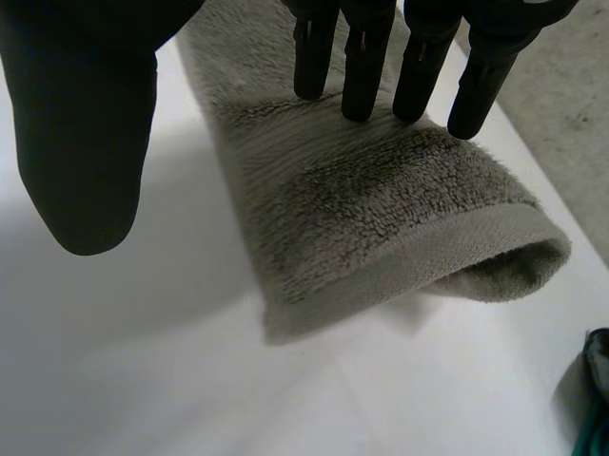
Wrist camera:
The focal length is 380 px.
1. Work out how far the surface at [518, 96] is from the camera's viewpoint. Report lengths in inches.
22.3 inches
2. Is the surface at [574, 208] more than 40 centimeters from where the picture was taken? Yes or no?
Yes
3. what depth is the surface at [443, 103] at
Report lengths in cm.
49.1 centimeters
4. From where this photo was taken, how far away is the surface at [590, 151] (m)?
0.526 meters
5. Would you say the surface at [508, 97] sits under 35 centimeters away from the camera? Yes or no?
No
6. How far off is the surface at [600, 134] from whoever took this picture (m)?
0.513 meters
